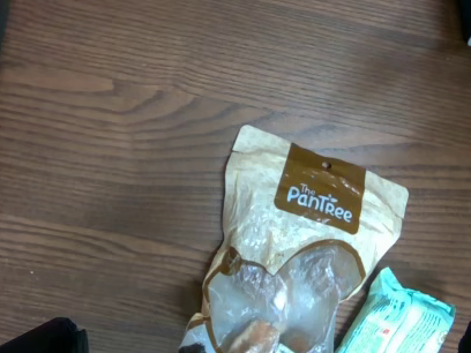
Say someone nudges the tan PanTree snack bag at pixel 314,211 straight away from the middle of the picture. Would it slide right or left?
Options: left | right
right

To bring the small green packet at pixel 394,339 to the middle of the view, should the image content be dragged right or left?
Options: left | right
left

